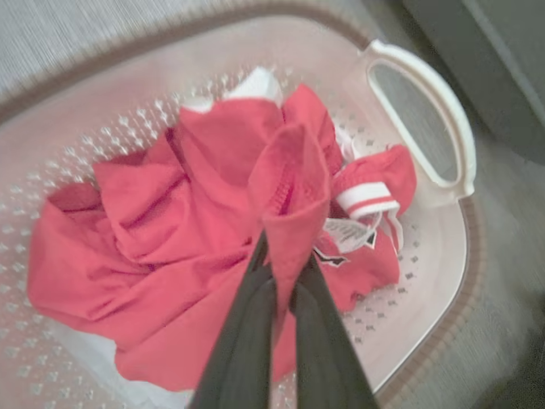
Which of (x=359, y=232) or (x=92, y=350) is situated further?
(x=92, y=350)

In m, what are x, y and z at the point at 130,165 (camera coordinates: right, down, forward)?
(-0.102, -0.029, 0.204)

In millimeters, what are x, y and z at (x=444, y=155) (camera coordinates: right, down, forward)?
(253, -72, 388)

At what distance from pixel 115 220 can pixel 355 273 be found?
15.5cm

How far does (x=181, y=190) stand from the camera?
18.6 centimetres

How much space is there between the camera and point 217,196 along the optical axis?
175 mm

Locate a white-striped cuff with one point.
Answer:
(366, 199)

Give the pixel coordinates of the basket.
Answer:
(457,141)

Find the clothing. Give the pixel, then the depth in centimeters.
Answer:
(156, 228), 17.8 centimeters

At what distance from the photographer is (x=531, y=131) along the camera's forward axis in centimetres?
26.3

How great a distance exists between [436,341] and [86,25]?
0.460 metres

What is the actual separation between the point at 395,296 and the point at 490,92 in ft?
0.812

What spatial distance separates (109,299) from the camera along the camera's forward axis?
0.562 feet

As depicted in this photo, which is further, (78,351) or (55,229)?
(78,351)

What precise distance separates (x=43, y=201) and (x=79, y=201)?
0.063 feet

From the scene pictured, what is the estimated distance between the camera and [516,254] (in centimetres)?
38.9

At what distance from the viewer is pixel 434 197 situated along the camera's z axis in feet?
0.636

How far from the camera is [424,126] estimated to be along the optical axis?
392 millimetres

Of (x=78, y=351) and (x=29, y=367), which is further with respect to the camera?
(x=78, y=351)

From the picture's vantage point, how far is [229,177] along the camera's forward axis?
0.174 metres
